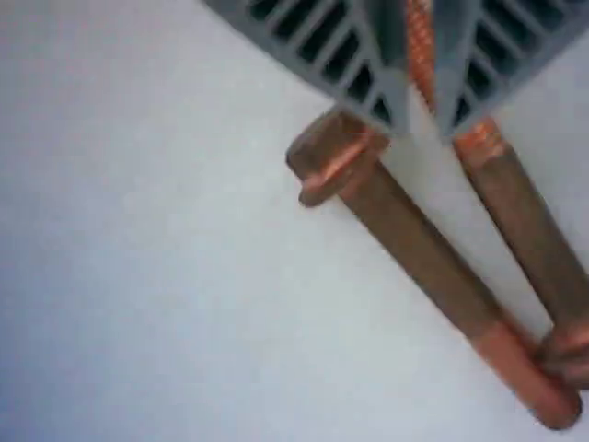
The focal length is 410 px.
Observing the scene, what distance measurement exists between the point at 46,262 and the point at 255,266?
0.084m

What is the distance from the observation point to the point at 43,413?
15.3cm

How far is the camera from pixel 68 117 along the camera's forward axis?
0.190 meters

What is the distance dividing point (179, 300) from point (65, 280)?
4.6 centimetres

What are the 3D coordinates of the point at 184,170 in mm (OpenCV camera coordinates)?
(-49, -22, 184)

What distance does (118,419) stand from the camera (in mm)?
153

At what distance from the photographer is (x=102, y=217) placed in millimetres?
176

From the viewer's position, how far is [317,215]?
0.182 m

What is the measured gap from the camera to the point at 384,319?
0.553 ft

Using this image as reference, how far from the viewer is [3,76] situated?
7.64 inches

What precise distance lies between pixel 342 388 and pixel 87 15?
209 millimetres

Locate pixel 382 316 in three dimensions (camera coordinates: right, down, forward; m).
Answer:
(0.036, 0.039, 0.169)

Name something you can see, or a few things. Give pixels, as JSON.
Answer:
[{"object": "loose bolt", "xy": [414, 250]}, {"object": "pinched bolt", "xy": [419, 38]}]

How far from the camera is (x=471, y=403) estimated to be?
16.0 centimetres

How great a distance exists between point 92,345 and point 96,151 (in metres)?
0.083
